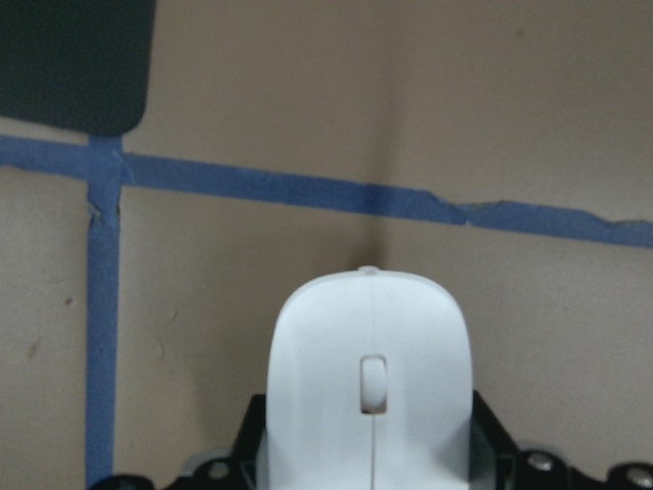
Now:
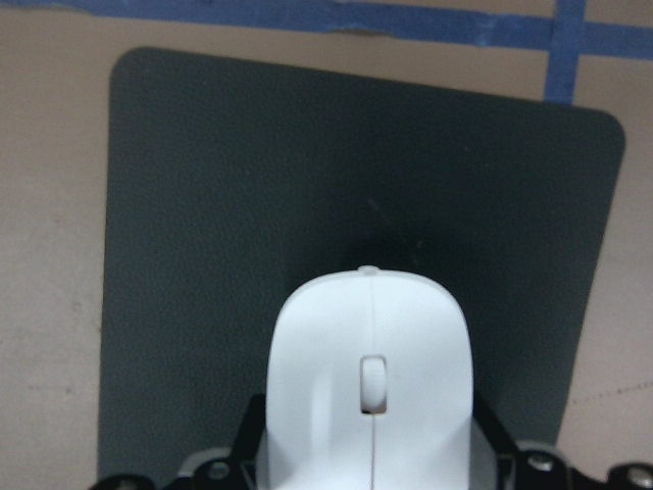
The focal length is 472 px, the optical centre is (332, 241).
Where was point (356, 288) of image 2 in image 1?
moved
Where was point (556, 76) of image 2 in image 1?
out of view
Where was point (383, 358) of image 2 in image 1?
moved
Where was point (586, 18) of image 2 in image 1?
out of view
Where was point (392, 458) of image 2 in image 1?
moved
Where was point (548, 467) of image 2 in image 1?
on the gripper
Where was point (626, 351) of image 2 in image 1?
out of view
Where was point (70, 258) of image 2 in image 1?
out of view
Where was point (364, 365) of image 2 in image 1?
moved
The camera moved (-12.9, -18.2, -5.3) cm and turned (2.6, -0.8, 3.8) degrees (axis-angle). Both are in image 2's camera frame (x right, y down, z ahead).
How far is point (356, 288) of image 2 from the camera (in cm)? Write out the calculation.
Same point in image 1: it moved, so can't triangulate
Depth ≈ 13.0 cm
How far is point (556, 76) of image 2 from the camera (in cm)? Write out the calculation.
Same point in image 1: out of view, so can't triangulate
Depth ≈ 15.4 cm
